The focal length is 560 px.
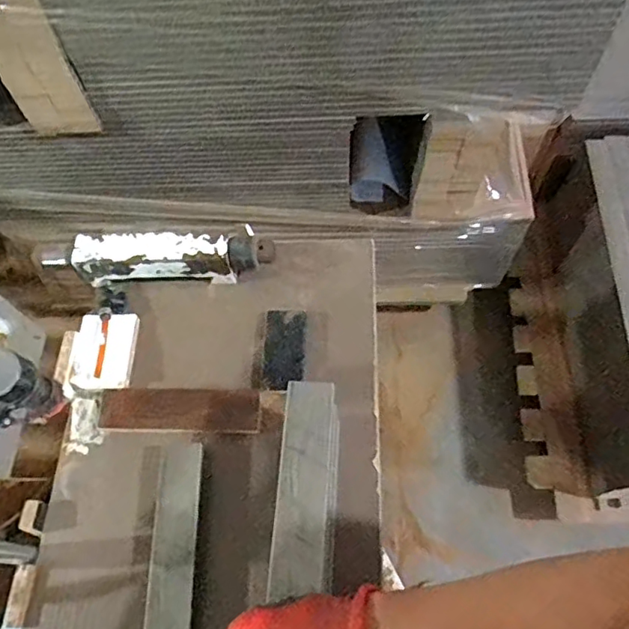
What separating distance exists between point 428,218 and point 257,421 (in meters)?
0.776

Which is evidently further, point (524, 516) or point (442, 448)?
point (442, 448)

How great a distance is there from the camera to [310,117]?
1118mm

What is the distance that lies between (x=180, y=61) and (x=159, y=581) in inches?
35.37

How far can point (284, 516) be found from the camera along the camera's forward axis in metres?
0.503

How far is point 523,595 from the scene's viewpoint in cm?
43.4

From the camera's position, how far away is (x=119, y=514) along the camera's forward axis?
628 mm

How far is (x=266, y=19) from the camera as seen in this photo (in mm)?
984

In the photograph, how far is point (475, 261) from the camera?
4.767 feet

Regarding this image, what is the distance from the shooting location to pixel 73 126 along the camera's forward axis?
41.48 inches

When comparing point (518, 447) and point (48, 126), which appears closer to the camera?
point (48, 126)

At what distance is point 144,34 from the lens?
3.300 feet

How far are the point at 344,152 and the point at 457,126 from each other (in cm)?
24.7

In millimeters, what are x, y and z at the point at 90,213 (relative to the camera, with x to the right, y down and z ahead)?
(-513, -231, 1293)

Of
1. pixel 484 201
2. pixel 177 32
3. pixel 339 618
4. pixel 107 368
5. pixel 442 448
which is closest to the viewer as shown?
pixel 339 618

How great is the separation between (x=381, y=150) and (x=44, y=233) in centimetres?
81.5

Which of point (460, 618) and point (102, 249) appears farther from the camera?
point (102, 249)

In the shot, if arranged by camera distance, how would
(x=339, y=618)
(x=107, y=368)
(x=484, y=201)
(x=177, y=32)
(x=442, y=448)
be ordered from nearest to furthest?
1. (x=339, y=618)
2. (x=107, y=368)
3. (x=177, y=32)
4. (x=484, y=201)
5. (x=442, y=448)

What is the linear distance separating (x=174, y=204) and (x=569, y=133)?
99.8 cm

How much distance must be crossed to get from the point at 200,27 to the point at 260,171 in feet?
1.030

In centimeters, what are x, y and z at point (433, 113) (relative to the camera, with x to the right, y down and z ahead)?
(21.5, -36.2, 101.5)

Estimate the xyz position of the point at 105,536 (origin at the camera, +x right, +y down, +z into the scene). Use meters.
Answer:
(-0.230, 0.245, 0.621)

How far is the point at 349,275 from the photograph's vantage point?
2.517 ft
